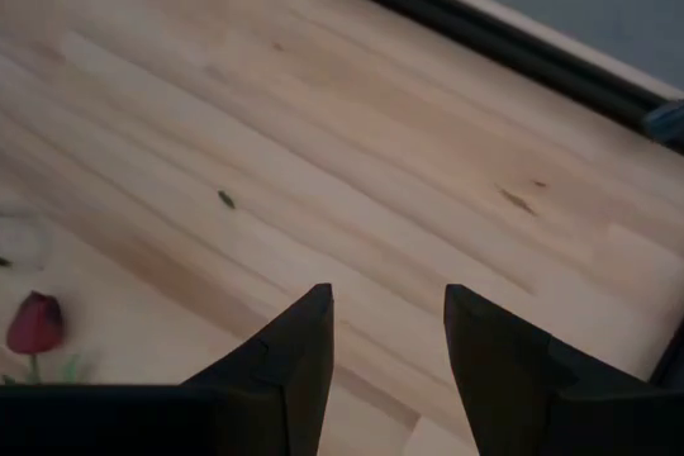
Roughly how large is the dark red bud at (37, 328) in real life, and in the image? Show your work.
Physical size: about 4.2 cm
Opposite edges: (25, 353), (53, 298)
Size in the image = sqrt((53 - 25)^2 + (353 - 298)^2) = 62 px
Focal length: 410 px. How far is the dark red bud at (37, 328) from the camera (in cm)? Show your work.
Distance = focal length * physical size / size in the image = 410 * 4.2 / 62 = 27.8 cm
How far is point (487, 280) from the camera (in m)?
0.290
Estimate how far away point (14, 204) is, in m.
0.332
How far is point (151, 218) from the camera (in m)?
0.319
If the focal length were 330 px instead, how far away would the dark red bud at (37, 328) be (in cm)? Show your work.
Distance = focal length * physical size / size in the image = 330 * 4.2 / 62 = 22.4 cm
